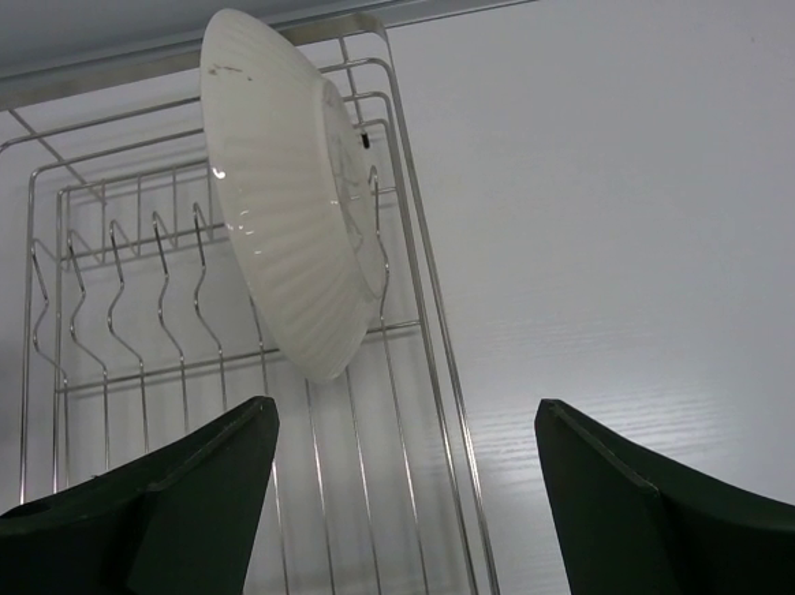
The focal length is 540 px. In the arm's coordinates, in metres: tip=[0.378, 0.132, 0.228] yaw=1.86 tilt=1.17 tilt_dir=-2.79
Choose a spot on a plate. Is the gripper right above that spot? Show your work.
Plate: pixel (284, 146)
Going straight down, the gripper lands at: (453, 466)
Gap right in the image ≈ -0.059 m
Gap up in the image ≈ 0.126 m
Image right, in the arm's axes = (cos(yaw), sin(yaw)) = (cos(1.86), sin(1.86)) = (-0.285, 0.958)
Image up, in the arm's axes = (-sin(yaw), cos(yaw)) = (-0.958, -0.285)
Move = gap right × image right + gap up × image up = -0.059 × (-0.285, 0.958) + 0.126 × (-0.958, -0.285) = (-0.104, -0.092) m
New position = tip + move = (0.378, 0.132) + (-0.104, -0.092) = (0.274, 0.040) m
Length of the move = √((-0.104)² + (-0.092)²) = 0.139 m
Lined up (within 0.02 m)? 0.139 ≥ 0.02, so no
